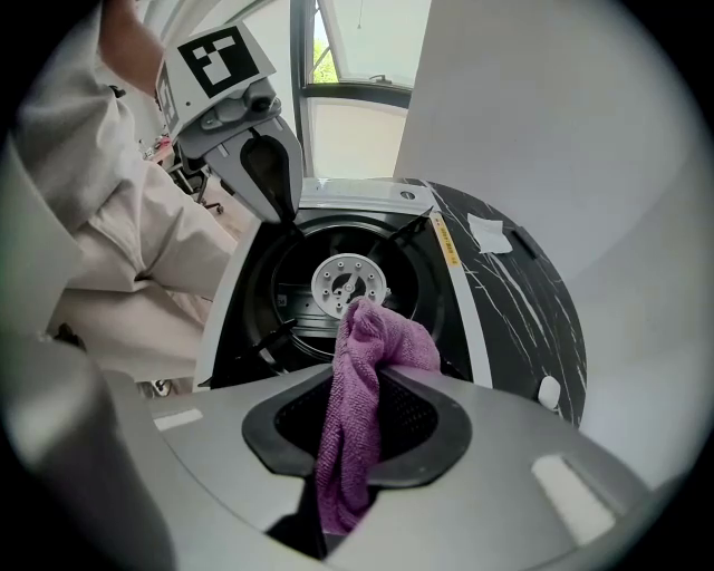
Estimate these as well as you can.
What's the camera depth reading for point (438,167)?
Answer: Roughly 0.594m.
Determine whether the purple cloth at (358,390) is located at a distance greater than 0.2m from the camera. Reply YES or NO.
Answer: NO
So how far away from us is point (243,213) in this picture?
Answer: Estimated at 1.406m.
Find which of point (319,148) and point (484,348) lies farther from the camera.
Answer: Point (319,148) is more distant.
